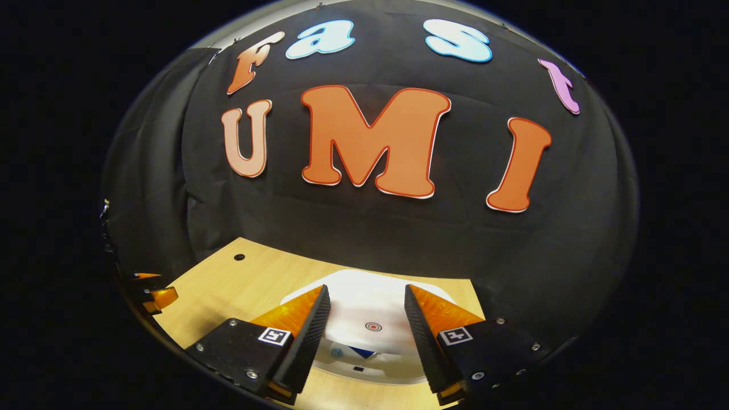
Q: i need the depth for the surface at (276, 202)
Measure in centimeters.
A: ~52.5 centimeters.
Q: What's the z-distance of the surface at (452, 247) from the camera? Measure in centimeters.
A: ~44.9 centimeters.
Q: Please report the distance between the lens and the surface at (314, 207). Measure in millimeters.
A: ~493 millimeters.
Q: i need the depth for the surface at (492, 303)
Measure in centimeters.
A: ~50.6 centimeters.
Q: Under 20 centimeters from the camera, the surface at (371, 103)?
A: No.
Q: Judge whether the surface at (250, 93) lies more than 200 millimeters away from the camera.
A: Yes.
